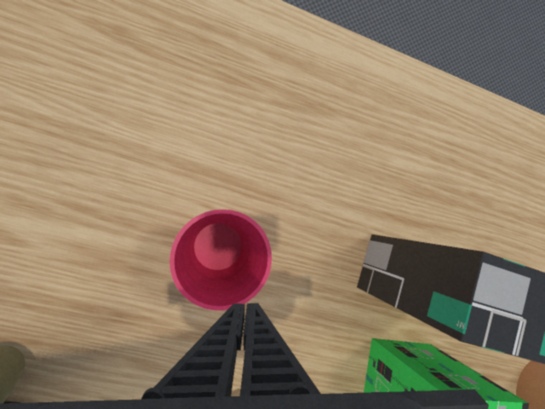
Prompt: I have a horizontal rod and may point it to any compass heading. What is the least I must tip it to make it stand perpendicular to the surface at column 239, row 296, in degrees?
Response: 8

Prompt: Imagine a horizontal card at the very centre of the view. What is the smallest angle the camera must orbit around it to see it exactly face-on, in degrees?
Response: 12

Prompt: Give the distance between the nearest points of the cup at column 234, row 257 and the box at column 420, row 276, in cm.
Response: 12

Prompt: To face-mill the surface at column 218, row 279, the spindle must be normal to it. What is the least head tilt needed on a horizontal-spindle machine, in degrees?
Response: 8

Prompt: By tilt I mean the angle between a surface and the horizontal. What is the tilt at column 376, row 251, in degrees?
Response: 90

